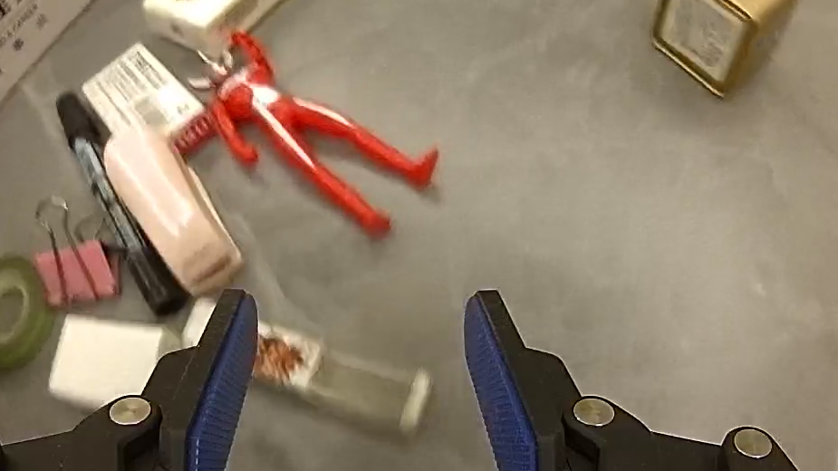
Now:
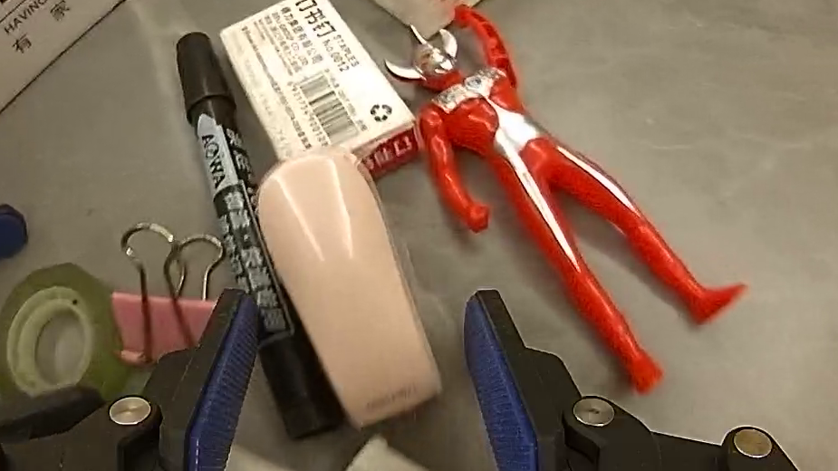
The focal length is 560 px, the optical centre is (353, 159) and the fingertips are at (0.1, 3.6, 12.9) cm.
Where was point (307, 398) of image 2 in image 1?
[159, 285]
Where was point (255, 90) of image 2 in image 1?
[107, 117]
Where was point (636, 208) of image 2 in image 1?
[353, 124]
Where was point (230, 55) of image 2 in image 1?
[90, 100]
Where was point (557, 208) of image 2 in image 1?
[300, 138]
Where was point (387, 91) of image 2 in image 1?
[185, 96]
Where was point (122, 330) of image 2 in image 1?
[46, 283]
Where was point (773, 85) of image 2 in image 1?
[480, 19]
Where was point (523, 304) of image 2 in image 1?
[294, 203]
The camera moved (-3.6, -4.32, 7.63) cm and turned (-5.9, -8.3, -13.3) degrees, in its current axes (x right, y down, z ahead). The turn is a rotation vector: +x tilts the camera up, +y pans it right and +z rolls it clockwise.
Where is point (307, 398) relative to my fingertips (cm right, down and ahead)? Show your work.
In image 1: (159, 285)
Lens distortion: small
Corrected for the turn = (159, 285) rotated by (5.9, 8.3, 13.3) degrees = (232, 186)
Disparity in y = 186 - 398 = -212 px
Pixels from centre = 186 - 159 = 27 px
Depth = (focal length × move down - pixels from centre × move ahead) / disparity = (560 × (-4.32) - 27 × 7.63) / (-212) = (-2419.2 - 206.01) / (-212) = -2625.21 / (-212) = 12.4 cm
Right of the camera ≈ -1.1 cm
Down from the camera ≈ 5.7 cm
From the fingertips = (right, down, depth) - fingertips = (-1.1, 5.7, 12.4) - (0.1, 3.6, 12.9) = (-1.2, 2.1, -0.5) cm
Would closing now pinch that exact spot? no
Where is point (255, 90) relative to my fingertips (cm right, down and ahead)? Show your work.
In image 1: (107, 117)
Lens distortion: too large to triangulate
Depth ≈ 16.3 cm
Right of the camera = (x - centre x) × depth / focal length = (255 - 353) × 16.3 / 560 = -2.9 cm
Down from the camera = (y - centre y) × depth / focal length = (90 - 159) × 16.3 / 560 = -2.0 cm
From the fingertips = (right, down, depth) - fingertips = (-2.9, -2.0, 16.3) - (0.1, 3.6, 12.9) = (-3.0, -5.6, 3.4) cm
Would closing now pinch that exact spot? no
